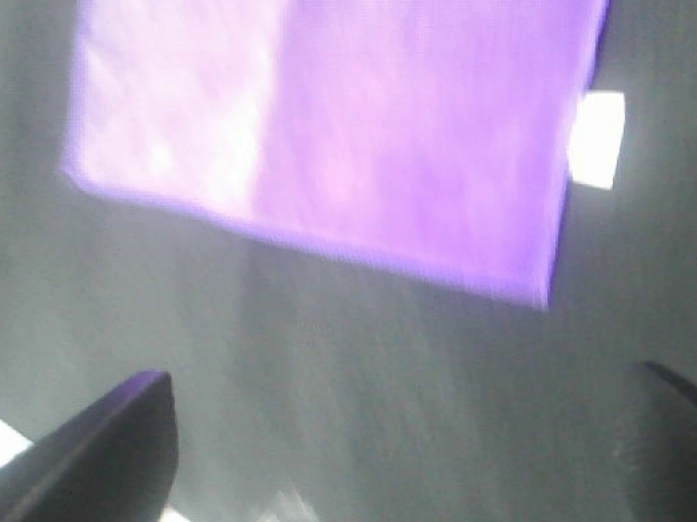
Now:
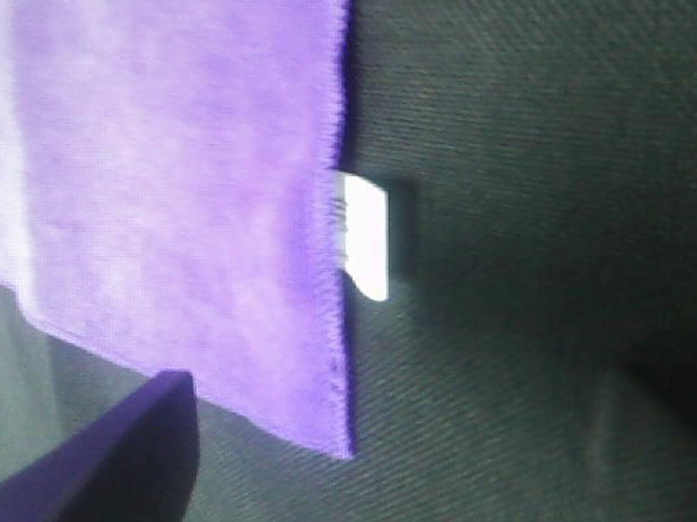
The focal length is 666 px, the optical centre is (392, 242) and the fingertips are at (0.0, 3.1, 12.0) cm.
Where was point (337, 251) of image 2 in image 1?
[570, 156]
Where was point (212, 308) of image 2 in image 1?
[439, 202]
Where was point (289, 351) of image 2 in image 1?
[512, 228]
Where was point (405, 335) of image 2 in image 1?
[613, 211]
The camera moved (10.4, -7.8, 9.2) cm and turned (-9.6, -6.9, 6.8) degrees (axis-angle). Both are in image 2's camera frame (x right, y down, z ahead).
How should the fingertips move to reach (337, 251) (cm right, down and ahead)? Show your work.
In image 1: (570, 156)
Lens distortion: small
Without the rotation = (570, 156) rotated by (9.6, 6.9, -6.8) degrees = (649, 5)
Disparity in x = 649 − 337 = 312 px
Pixels from centre = 649 − 392 = 257 px
Depth = (focal length × move right − pixels from centre × move ahead) / disparity = (666 × 10.4 − 257 × 9.2) / 312 = (6926.4 − 2364.4) / 312 = 4562 / 312 = 14.6 cm
Right of the camera = (x − centre x) × depth / focal length = (337 − 392) × 14.6 / 666 = -1.2 cm
Down from the camera = (y − centre y) × depth / focal length = (251 − 242) × 14.6 / 666 = 0.2 cm
From the fingertips = (right, down, depth) − fingertips = (-1.2, 0.2, 14.6) − (0.0, 3.1, 12.0) = (-1.2, -2.9, 2.6) cm
If I closed now, would that point be between the fingertips? no
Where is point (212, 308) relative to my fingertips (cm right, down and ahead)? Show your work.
In image 1: (439, 202)
Lens distortion: small
Without the rotation = (439, 202) rotated by (9.6, 6.9, -6.8) degrees = (511, 76)
Disparity in x = 511 − 212 = 299 px
Pixels from centre = 511 − 392 = 119 px
Depth = (focal length × move right − pixels from centre × move ahead) / disparity = (666 × 10.4 − 119 × 9.2) / 299 = (6926.4 − 1094.8) / 299 = 5831.6 / 299 = 19.5 cm
Right of the camera = (x − centre x) × depth / focal length = (212 − 392) × 19.5 / 666 = -5.3 cm
Down from the camera = (y − centre y) × depth / focal length = (308 − 242) × 19.5 / 666 = 1.9 cm
From the fingertips = (right, down, depth) − fingertips = (-5.3, 1.9, 19.5) − (0.0, 3.1, 12.0) = (-5.3, -1.2, 7.5) cm
If I closed now, would that point be between the fingertips? no
